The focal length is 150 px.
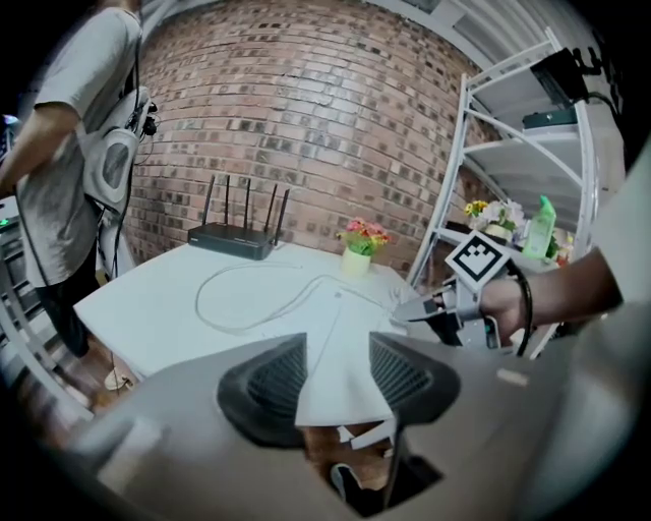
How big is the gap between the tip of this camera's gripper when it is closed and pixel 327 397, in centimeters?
11.0

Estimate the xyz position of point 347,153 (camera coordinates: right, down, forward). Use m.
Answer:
(0.071, -0.427, 0.544)

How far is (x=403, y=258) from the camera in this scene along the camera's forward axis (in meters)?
0.73

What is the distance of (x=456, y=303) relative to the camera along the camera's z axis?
17.2cm

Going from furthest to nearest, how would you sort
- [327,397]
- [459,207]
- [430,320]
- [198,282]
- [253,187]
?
[459,207]
[253,187]
[198,282]
[430,320]
[327,397]

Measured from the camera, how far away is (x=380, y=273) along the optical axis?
2.014 ft

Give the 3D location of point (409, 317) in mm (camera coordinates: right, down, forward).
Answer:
(129, 96, 223)

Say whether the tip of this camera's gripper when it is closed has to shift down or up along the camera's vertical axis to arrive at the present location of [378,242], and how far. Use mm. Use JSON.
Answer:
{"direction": "up", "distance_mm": 104}

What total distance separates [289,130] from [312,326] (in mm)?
683

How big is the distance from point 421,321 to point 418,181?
65.3 cm

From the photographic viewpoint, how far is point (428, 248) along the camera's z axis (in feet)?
2.13

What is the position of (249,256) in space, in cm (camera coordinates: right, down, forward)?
(-22.6, -0.5, 40.3)

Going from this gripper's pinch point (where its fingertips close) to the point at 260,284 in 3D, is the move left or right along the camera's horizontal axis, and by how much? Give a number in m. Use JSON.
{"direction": "left", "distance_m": 0.160}

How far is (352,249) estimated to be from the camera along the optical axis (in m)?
0.50

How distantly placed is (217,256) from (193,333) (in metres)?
0.26

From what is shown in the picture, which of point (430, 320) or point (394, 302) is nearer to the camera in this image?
point (430, 320)

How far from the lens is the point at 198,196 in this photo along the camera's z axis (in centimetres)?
53.5

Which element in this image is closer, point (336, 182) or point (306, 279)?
point (306, 279)

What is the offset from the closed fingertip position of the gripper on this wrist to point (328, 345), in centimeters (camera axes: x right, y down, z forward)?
(-1.1, 8.1, 10.8)

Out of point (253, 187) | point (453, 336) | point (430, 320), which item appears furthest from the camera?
point (253, 187)

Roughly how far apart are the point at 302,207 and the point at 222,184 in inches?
14.42

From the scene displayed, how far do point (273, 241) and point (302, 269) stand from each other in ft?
0.55

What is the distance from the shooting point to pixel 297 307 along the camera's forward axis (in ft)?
0.93

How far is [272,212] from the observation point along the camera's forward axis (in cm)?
59.9

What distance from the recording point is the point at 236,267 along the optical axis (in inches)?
13.69

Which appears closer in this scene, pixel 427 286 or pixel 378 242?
pixel 378 242

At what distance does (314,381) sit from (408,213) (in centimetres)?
72.1
